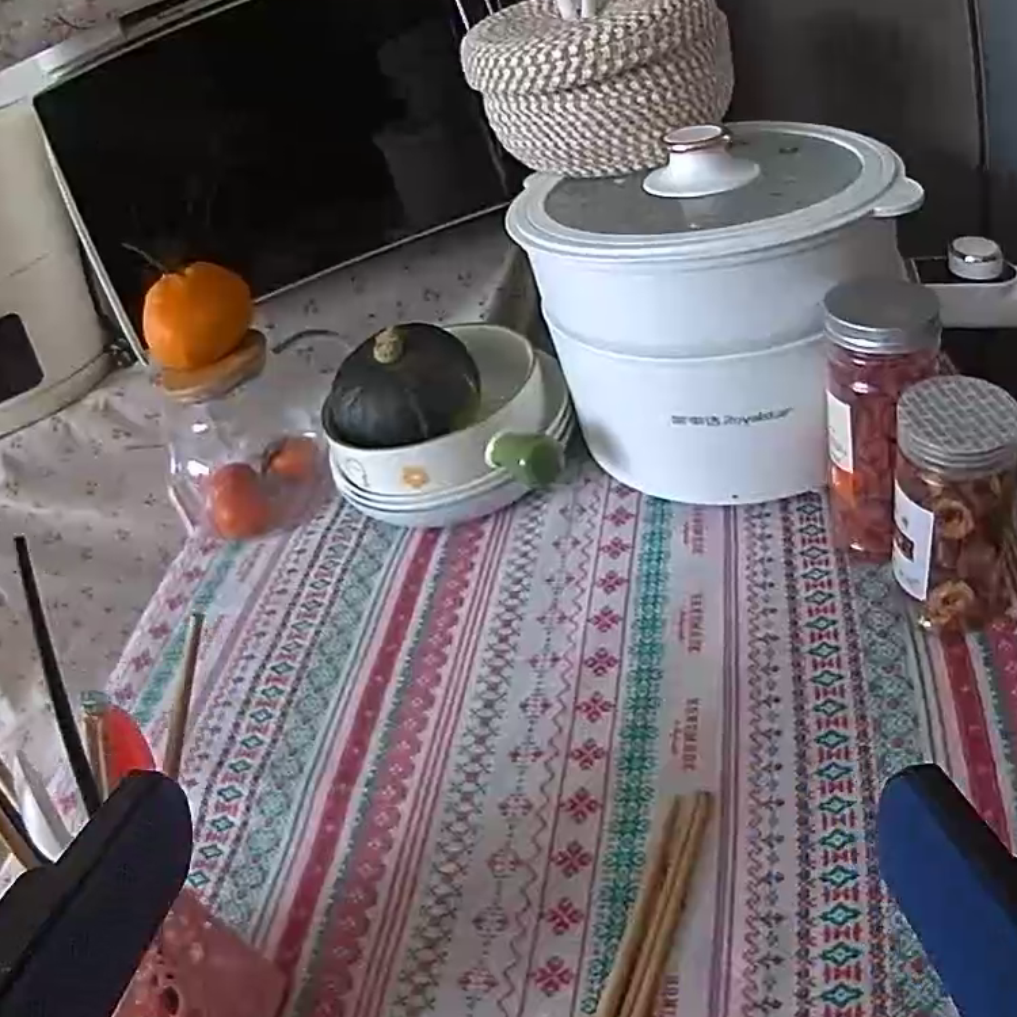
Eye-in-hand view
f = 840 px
[request] Would you say the green squash is wider than 56 mm?
[reply] Yes
[request] In this picture, how far from the camera is the white electric pot at (685, 278)? Report lengths in mm.
[reply] 382 mm
